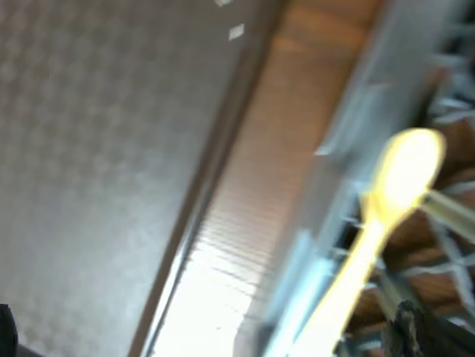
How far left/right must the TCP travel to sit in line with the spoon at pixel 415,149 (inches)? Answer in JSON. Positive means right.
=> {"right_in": 4.3}
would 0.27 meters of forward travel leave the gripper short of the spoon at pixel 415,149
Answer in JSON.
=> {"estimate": false}
